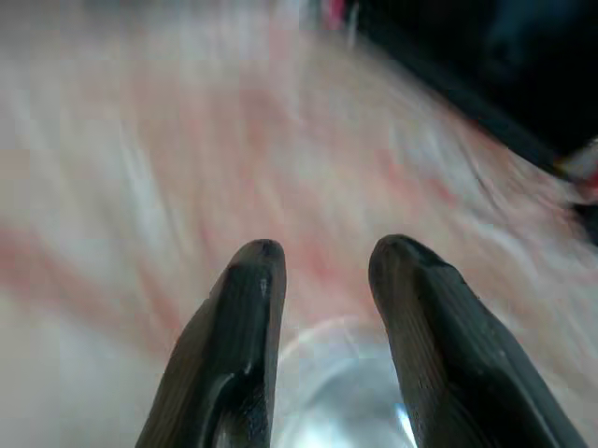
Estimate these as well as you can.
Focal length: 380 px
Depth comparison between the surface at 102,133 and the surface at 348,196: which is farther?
It would be the surface at 348,196.

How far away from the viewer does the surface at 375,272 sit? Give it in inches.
Estimated at 4.2 in.

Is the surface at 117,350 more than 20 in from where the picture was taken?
No.

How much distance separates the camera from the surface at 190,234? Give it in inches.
I'd say 10.1 in.

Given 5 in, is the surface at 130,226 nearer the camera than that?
No.

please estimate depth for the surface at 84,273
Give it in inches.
I'd say 8.2 in.

